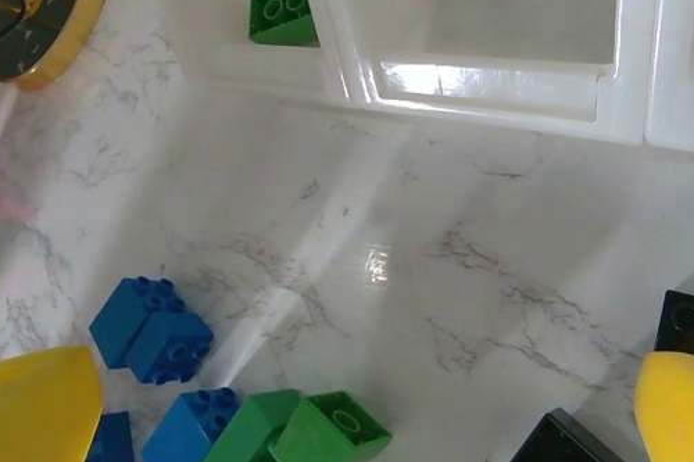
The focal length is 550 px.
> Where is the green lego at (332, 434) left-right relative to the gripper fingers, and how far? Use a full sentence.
The arm's lateral step to align the jaws with the green lego at (332, 434) is 0.014 m to the left.
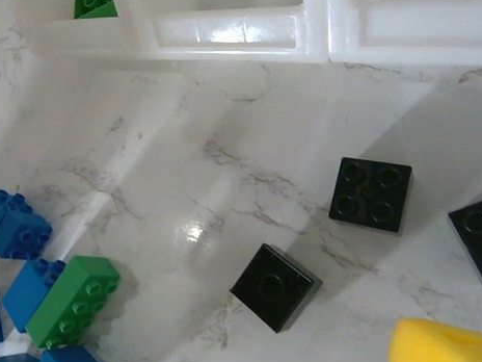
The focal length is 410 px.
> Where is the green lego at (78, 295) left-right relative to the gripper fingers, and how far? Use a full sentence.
The arm's lateral step to align the jaws with the green lego at (78, 295) is 0.070 m to the left.
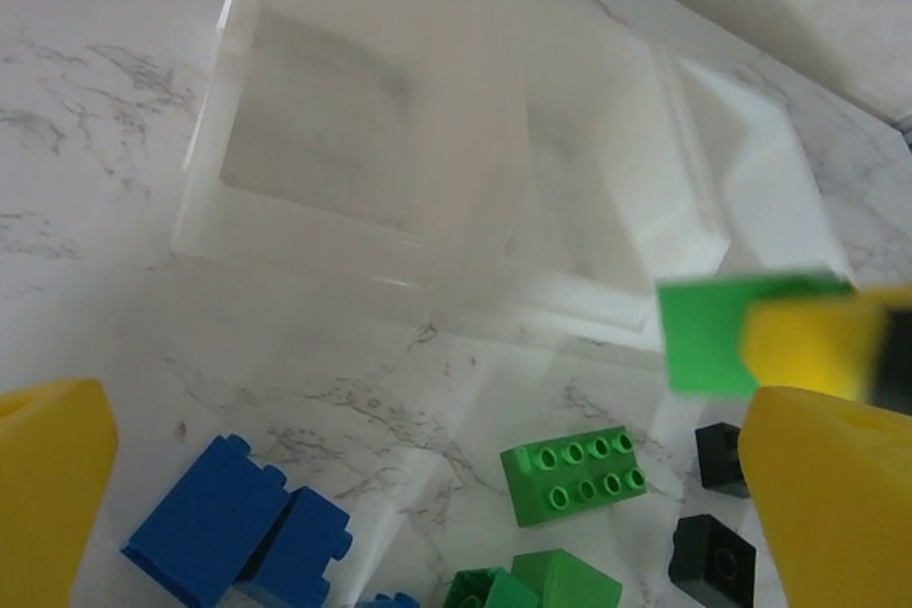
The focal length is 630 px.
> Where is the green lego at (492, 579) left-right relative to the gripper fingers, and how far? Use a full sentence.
The arm's lateral step to align the jaws with the green lego at (492, 579) is 0.024 m to the right.
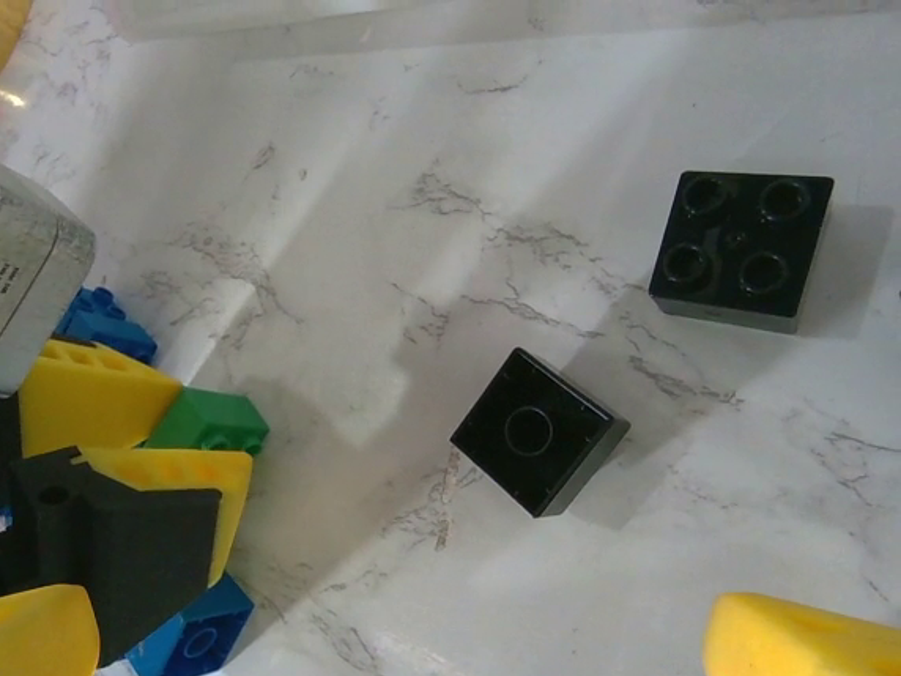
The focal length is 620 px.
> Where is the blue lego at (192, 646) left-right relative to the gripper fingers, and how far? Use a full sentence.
The arm's lateral step to align the jaws with the blue lego at (192, 646) is 0.073 m to the left.
